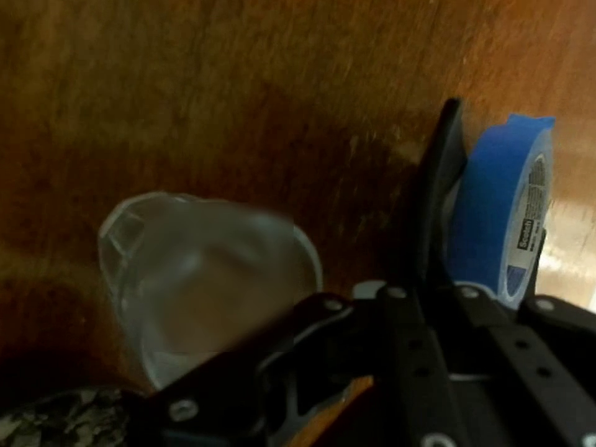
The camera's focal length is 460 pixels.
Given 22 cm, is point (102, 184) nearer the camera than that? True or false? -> true
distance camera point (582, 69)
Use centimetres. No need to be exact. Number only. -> 34
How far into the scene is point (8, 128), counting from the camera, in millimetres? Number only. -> 125
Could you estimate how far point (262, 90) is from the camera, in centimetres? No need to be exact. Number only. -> 17
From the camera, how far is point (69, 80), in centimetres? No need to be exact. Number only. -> 13
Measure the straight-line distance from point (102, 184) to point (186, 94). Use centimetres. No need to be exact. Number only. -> 4
